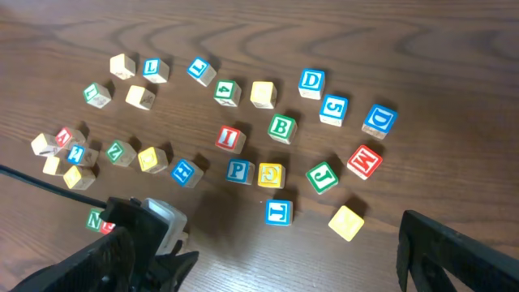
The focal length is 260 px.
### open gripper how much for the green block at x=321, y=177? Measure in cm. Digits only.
3.0

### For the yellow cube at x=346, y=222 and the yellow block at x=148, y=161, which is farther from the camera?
yellow block

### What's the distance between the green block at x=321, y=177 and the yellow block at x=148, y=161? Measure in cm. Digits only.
25.9

